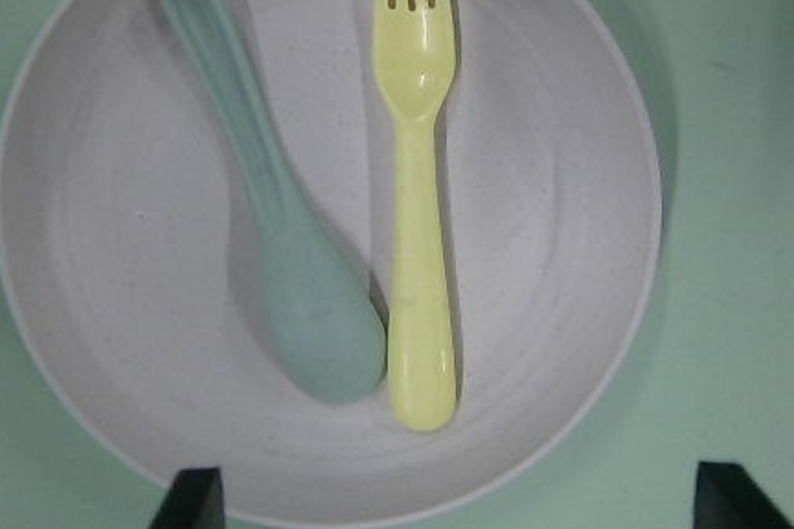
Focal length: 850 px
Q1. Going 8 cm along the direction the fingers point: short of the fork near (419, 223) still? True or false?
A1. true

